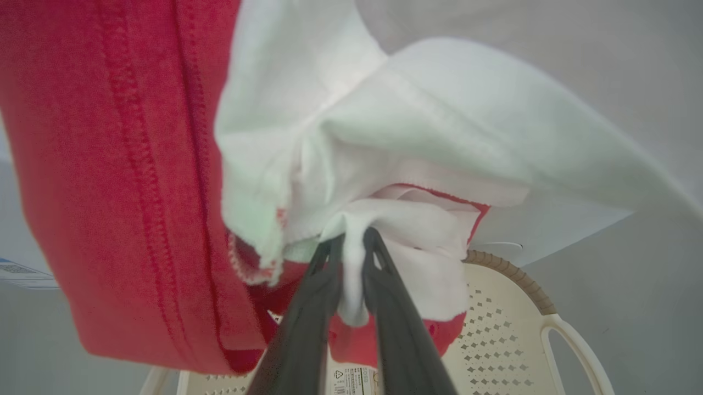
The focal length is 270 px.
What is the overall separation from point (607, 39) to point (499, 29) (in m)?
0.044

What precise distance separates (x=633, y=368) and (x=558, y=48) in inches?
19.31

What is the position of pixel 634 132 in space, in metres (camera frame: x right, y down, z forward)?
(0.160, -0.045, 0.143)

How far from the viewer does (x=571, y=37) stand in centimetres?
10.4

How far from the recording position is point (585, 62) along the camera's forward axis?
0.108m

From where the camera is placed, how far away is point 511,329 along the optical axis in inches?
8.22

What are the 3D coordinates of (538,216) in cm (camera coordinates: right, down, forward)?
(16.5, 0.4, 23.3)

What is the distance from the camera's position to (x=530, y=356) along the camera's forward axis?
0.636 feet

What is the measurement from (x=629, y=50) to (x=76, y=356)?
1.704 feet

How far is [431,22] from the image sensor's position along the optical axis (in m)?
0.101

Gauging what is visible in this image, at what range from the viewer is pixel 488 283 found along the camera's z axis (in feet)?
0.704

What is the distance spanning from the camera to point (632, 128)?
13.9 cm

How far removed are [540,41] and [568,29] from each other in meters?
0.010

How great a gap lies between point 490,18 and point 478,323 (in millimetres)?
229

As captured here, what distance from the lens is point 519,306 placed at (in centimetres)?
20.0

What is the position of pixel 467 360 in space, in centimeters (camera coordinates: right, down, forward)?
(10.9, 14.1, 25.1)

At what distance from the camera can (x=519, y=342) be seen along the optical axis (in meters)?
0.202
